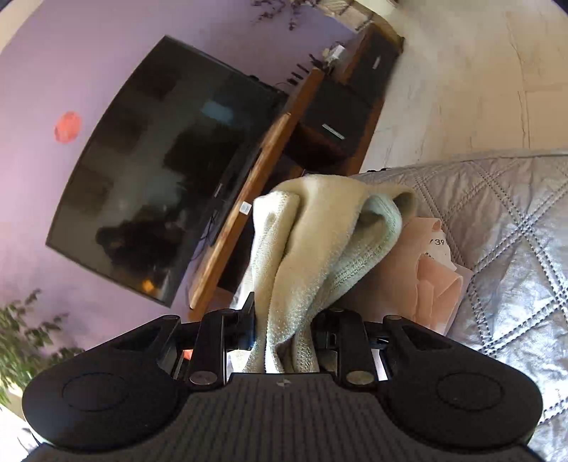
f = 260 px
Operator: Which is nearest the camera out of the point at (436, 118) and the point at (186, 104)?
(a) the point at (186, 104) (b) the point at (436, 118)
Robot: b
Operator: Which is closer to the camera if you compare the point at (300, 282) and the point at (121, 98)?
(a) the point at (300, 282) (b) the point at (121, 98)
Robot: a
Operator: The point at (58, 250) and the point at (186, 104): distance?
(a) 2415mm (b) 829mm (c) 4120mm (d) 1415mm
Robot: b
Operator: How far into the scene is the point at (289, 12), counting from the camera?
(a) 1315mm (b) 701mm
Robot: a
Operator: How much distance separates the camera from the point at (151, 76)?
(a) 906mm (b) 461mm
Robot: a
Operator: Camera-to-point at (58, 250) range?
(a) 1743mm (b) 802mm
Robot: b
Operator: The point at (289, 12) from the point at (121, 98), distance?
(a) 2293mm (b) 1265mm (c) 698mm
Robot: b
